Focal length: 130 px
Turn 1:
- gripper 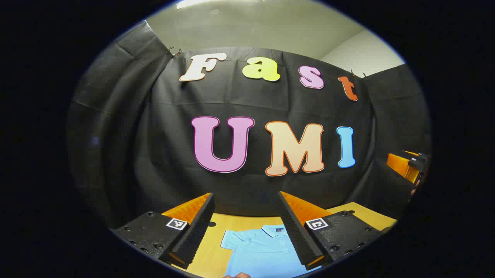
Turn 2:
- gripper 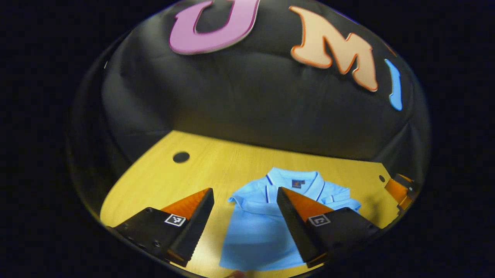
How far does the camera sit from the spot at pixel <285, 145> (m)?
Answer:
~0.394 metres.
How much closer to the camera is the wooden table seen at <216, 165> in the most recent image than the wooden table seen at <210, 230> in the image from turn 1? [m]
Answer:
0.101 metres.
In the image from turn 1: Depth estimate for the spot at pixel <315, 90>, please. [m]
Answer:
~0.624 metres.
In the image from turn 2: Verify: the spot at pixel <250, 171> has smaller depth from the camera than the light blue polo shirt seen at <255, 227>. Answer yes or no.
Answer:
No.
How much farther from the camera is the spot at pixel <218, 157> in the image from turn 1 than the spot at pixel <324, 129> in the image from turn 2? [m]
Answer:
0.239 metres.
